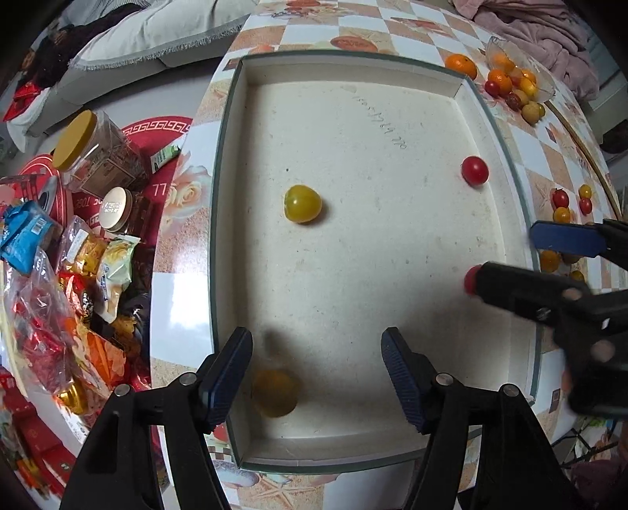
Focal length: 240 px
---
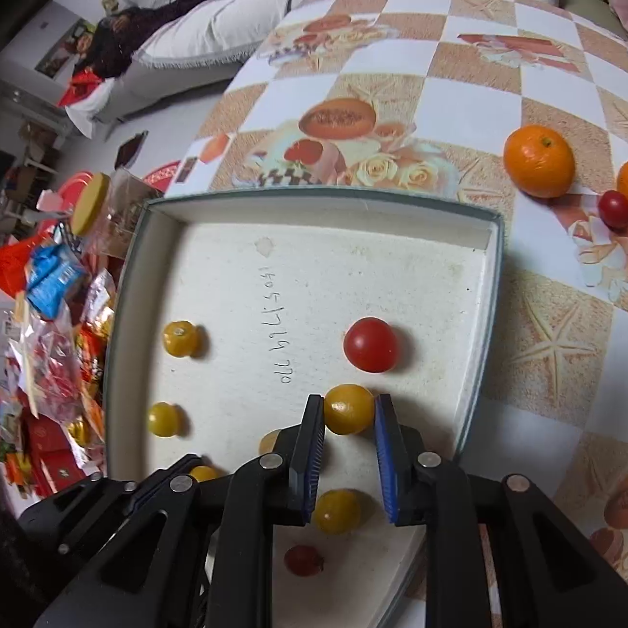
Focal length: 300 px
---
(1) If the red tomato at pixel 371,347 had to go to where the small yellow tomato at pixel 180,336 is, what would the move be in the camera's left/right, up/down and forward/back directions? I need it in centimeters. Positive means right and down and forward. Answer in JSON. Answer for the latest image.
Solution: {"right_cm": -10.3, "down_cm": -0.3, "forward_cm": 3.2}
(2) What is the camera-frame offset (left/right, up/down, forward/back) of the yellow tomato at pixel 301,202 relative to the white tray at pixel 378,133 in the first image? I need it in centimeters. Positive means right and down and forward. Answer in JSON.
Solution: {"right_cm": -5.4, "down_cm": 6.5, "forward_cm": -2.8}
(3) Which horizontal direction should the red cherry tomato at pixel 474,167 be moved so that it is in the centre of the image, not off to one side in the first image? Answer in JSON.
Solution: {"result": "left"}
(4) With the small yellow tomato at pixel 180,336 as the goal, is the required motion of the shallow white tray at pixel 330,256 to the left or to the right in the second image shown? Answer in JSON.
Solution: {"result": "left"}
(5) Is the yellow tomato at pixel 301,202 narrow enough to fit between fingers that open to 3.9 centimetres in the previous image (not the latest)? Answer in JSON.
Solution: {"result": true}
